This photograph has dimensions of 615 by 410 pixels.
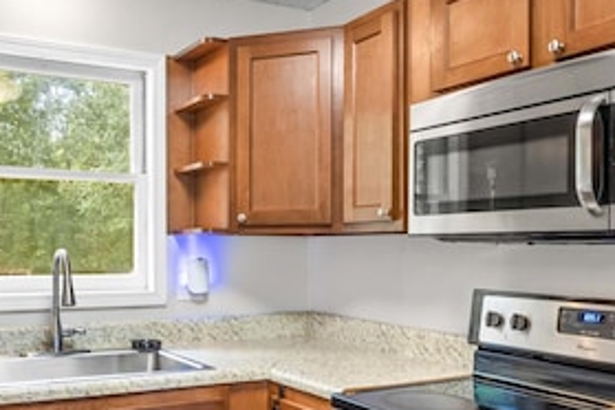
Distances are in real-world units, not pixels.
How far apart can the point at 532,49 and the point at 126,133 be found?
1.65m

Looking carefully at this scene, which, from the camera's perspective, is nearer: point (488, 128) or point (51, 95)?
point (488, 128)

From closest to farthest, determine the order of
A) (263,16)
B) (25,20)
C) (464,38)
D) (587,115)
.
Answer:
(587,115), (464,38), (25,20), (263,16)

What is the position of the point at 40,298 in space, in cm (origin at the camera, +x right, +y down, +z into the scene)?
(-105, 37, 249)

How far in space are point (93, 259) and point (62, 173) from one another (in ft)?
1.26

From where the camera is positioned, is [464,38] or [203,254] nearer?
[464,38]

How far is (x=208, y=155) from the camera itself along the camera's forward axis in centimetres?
283

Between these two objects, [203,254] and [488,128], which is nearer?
[488,128]

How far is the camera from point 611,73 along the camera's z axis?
1715 mm

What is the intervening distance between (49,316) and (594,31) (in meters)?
2.00

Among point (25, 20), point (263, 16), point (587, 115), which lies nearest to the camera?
point (587, 115)

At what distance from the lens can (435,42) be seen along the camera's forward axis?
2234mm

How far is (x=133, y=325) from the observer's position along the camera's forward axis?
2.66 m

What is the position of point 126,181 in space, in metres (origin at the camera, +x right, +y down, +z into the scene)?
(-0.79, -0.10, 2.85)

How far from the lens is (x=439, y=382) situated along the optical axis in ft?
7.07

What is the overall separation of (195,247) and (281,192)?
55 cm

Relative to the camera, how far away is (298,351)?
105 inches

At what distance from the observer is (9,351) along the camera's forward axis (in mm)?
2367

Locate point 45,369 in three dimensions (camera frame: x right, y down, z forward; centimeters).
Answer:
(-99, 62, 238)

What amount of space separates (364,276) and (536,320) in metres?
0.91

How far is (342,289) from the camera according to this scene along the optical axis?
3054 mm

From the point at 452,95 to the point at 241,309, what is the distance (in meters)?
1.41

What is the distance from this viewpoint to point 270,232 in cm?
263
